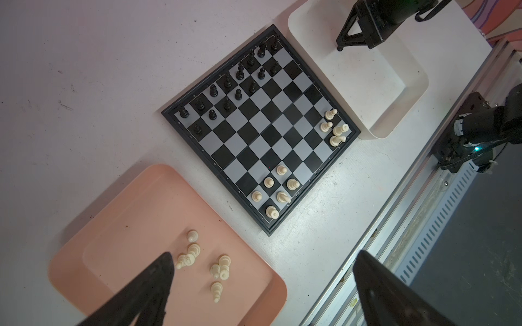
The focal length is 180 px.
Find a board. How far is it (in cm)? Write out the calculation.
Position in the image: (267, 132)
Endpoints: (217, 68), (316, 182)
Size in the image = √((316 - 217)² + (182 - 68)²) = 151 px
Real size ≈ 24.7 cm
Depth = focal length · real size / size in the image = 180 · 24.7 / 151 = 29.4 cm
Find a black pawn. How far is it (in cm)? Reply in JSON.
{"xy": [213, 86], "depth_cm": 29.0}
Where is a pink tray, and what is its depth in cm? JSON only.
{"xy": [144, 223], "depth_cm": 27.7}
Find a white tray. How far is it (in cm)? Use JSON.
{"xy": [376, 80], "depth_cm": 38.8}
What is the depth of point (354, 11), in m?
0.292
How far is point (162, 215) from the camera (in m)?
0.283
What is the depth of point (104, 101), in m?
0.288
